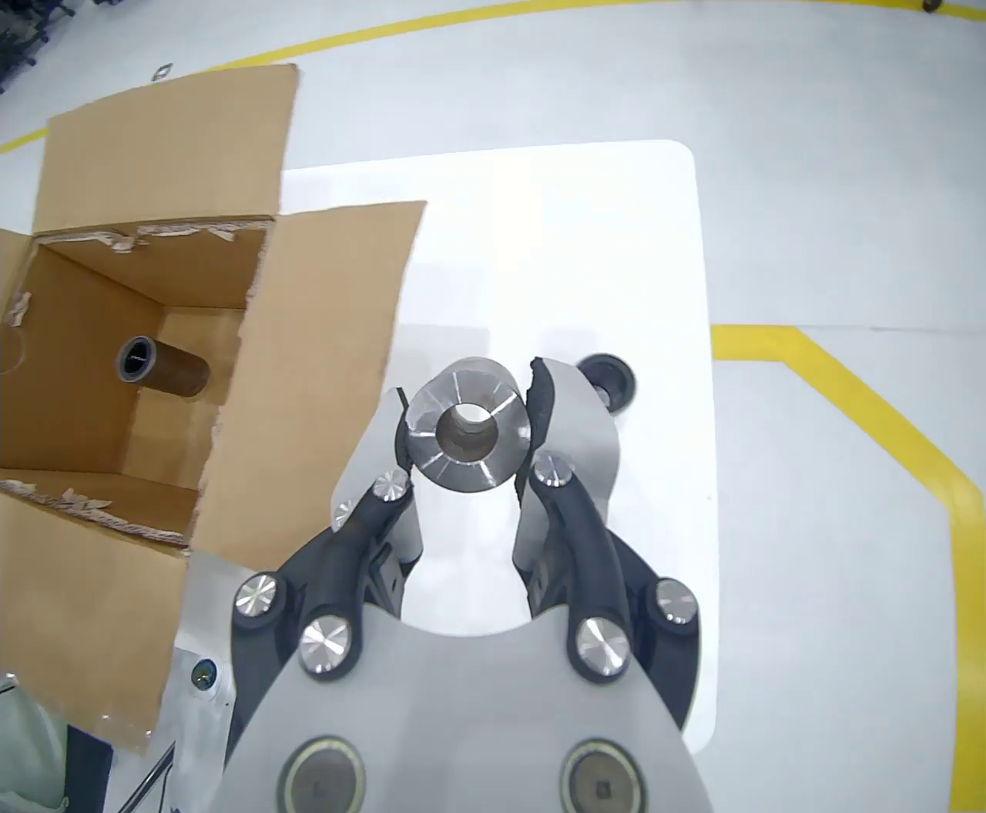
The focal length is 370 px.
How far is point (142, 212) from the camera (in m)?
0.282
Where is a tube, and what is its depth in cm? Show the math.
Location: (166, 370)
Edge pixels: (156, 390), (169, 345)
Span in pixels = sqrt((169 - 156)^2 + (390 - 345)^2) = 47 px
Physical span ≈ 5.0 cm
Depth = focal length * physical span / span in pixels = 370 * 5.0 / 47 = 39.4 cm
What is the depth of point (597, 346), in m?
0.362
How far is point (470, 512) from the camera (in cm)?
34.8
